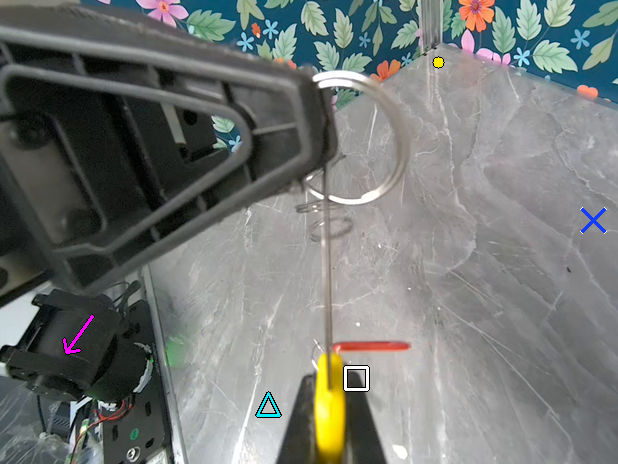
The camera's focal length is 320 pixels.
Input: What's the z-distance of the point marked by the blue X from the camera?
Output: Around 36.6 centimeters.
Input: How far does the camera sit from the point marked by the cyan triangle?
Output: Around 37.0 centimeters.
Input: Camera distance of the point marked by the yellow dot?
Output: Around 64.1 centimeters.
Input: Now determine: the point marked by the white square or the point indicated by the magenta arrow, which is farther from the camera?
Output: The point indicated by the magenta arrow.
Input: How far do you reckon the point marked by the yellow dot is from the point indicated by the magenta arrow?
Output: Around 73.2 centimeters.
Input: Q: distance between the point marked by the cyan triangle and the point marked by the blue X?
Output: Around 42.3 centimeters.
